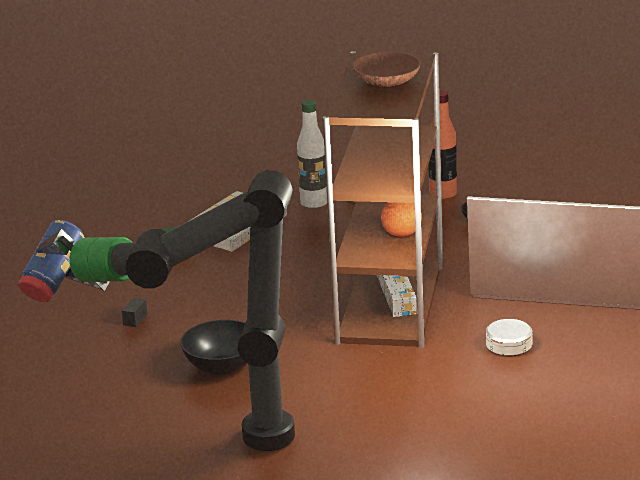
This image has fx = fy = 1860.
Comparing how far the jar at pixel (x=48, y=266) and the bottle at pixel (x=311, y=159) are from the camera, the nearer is the jar.
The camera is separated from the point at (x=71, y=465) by 315cm.
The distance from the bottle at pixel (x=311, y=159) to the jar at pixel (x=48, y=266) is 100cm.
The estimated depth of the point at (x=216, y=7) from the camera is 516cm.
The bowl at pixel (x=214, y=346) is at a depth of 346cm.
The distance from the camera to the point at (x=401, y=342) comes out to 345cm.
